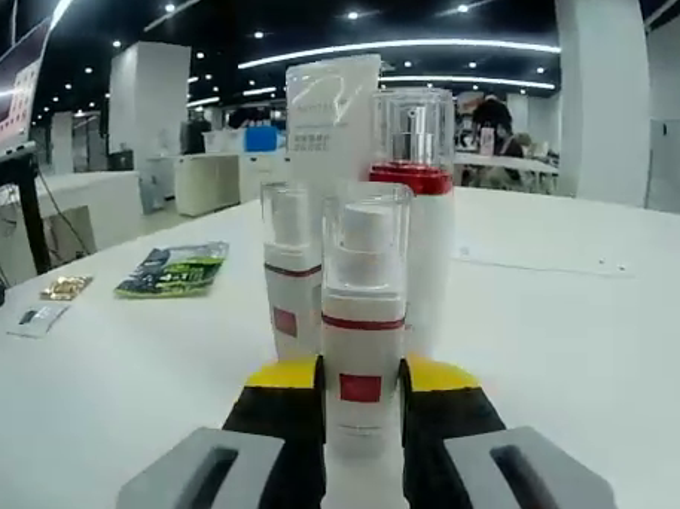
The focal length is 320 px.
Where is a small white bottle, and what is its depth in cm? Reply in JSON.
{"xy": [368, 213], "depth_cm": 9.7}
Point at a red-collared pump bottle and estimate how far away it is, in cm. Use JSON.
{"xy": [414, 116], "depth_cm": 13.9}
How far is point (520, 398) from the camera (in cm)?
16.4
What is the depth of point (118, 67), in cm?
330.5
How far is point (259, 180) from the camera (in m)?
2.78
